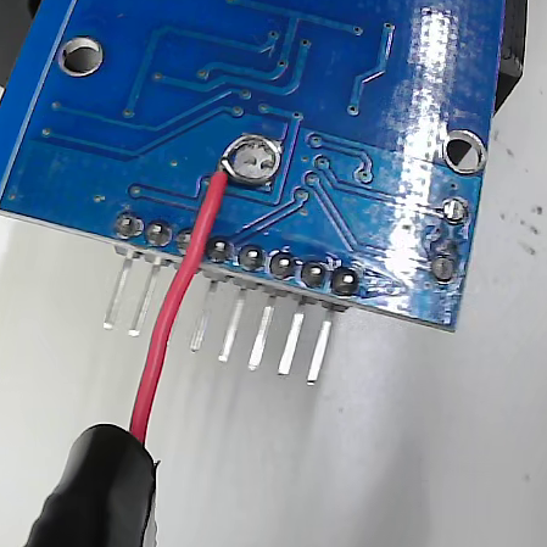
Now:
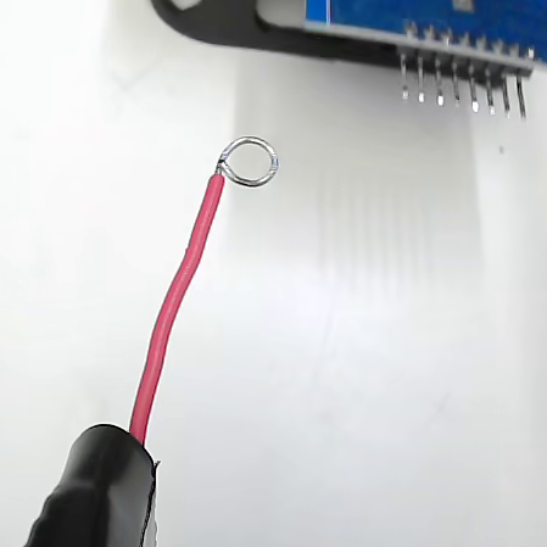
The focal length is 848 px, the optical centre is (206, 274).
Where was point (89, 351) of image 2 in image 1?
out of view
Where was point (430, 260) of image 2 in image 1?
[216, 453]
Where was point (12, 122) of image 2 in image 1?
out of view
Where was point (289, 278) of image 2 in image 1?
[26, 451]
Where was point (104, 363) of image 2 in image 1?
out of view
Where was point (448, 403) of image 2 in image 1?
out of view
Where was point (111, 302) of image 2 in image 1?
out of view
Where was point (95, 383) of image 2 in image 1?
out of view
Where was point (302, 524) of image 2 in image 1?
out of view
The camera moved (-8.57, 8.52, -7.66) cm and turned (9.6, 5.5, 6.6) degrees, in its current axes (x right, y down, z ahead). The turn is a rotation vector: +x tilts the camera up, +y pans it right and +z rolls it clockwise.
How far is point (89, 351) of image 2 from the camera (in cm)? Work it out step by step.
Match in image 1: out of view, so can't triangulate
Estimated depth ~ 26.0 cm
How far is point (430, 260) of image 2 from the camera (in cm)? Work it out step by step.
Match in image 1: (216, 453)
Lens distortion: too large to triangulate
Estimated depth ~ 27.6 cm
